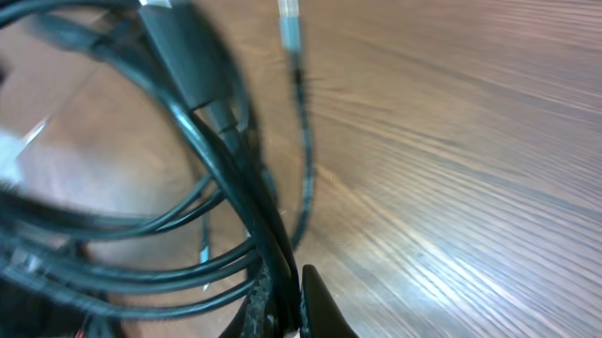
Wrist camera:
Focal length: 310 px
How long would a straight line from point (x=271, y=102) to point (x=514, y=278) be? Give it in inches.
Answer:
Straight line: 15.9 in.
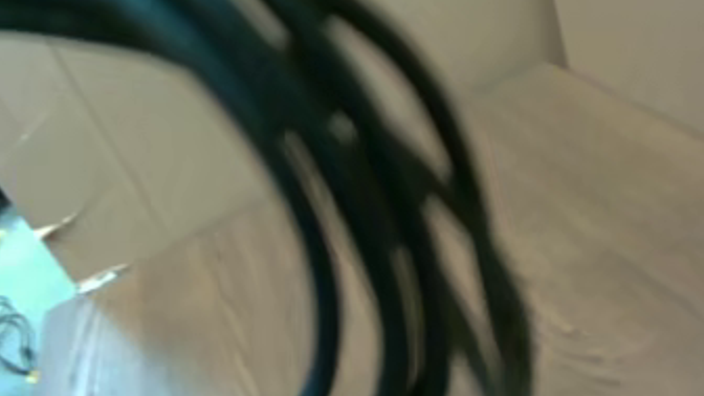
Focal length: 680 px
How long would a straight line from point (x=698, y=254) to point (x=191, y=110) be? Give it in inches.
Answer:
Straight line: 24.1 in.
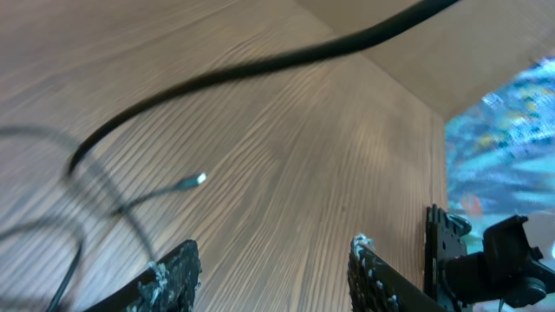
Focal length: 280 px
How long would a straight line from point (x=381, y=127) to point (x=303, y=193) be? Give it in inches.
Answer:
Straight line: 12.4 in.
